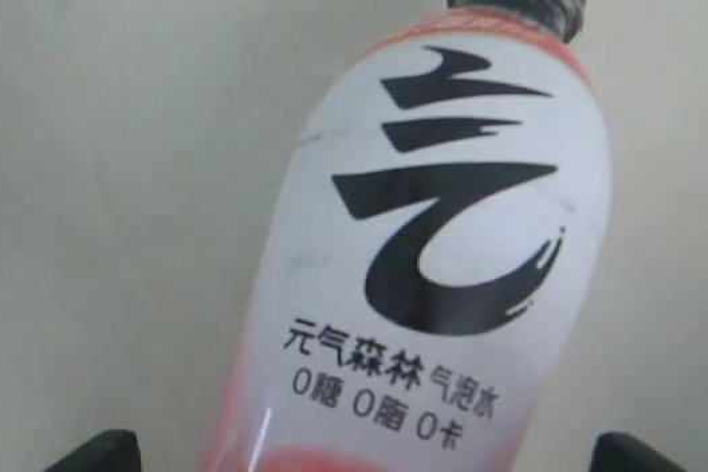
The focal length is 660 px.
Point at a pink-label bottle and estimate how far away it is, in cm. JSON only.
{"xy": [433, 337], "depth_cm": 11.0}
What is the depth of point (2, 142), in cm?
19.6
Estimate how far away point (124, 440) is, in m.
0.110
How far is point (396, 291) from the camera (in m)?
0.111
